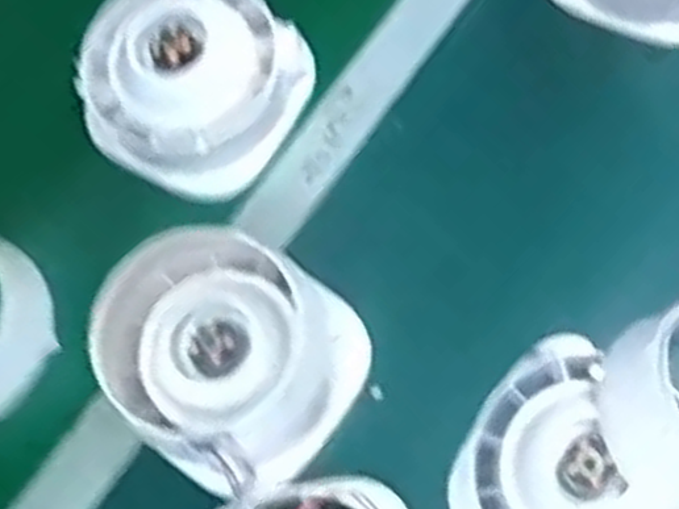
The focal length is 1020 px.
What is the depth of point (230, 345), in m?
0.548
